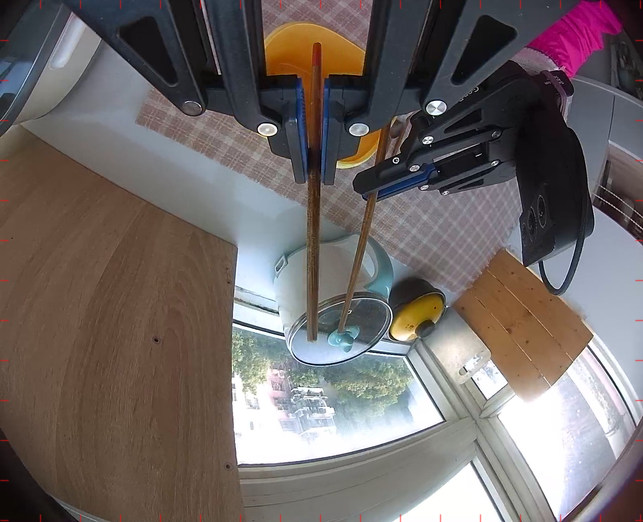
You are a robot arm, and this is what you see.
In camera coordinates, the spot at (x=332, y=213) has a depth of 41.5 centimetres.
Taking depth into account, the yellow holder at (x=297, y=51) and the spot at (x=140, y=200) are 30.4 centimetres apart.
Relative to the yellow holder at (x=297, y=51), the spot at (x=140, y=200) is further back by 8.4 centimetres.
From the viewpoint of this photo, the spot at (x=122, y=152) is 26.1 centimetres away.
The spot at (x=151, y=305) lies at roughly 22.1 centimetres from the camera.
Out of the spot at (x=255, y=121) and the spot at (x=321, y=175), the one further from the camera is the spot at (x=321, y=175).
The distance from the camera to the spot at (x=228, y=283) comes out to 33.1 centimetres.
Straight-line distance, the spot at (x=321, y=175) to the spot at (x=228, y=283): 26.9 centimetres.
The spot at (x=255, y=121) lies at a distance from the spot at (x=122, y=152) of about 34.1 centimetres.
